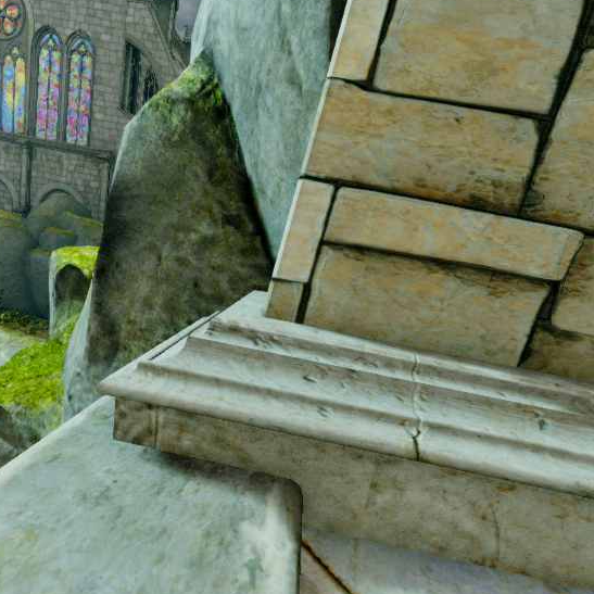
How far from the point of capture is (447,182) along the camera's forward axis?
1161mm

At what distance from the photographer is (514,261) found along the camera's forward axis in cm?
117

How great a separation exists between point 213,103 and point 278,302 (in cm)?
153

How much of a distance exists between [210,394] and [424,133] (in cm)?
104

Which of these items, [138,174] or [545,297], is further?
[138,174]

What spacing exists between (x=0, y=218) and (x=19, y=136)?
651cm

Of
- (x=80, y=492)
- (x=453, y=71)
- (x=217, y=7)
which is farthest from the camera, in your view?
(x=217, y=7)

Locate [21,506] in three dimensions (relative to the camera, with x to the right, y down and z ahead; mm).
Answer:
(-566, 430, 667)

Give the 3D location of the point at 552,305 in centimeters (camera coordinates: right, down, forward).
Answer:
(83, 3, 117)

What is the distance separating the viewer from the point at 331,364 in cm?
103

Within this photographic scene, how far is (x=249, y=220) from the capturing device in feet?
6.33

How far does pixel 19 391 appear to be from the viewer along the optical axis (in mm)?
2382

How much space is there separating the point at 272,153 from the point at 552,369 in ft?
4.91

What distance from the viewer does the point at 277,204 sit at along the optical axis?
1.79 metres

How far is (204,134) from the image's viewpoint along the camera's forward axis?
1992 millimetres

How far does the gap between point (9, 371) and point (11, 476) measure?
2520 mm

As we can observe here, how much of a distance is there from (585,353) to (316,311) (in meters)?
0.89

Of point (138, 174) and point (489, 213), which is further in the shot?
point (138, 174)

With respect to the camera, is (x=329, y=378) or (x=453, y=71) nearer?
(x=329, y=378)

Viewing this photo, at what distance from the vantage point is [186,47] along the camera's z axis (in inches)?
1312

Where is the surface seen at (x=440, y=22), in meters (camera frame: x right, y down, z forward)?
(0.44, -0.85, 1.14)

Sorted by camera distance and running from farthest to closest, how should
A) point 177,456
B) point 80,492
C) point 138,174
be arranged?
point 138,174, point 177,456, point 80,492

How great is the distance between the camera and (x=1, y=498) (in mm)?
674
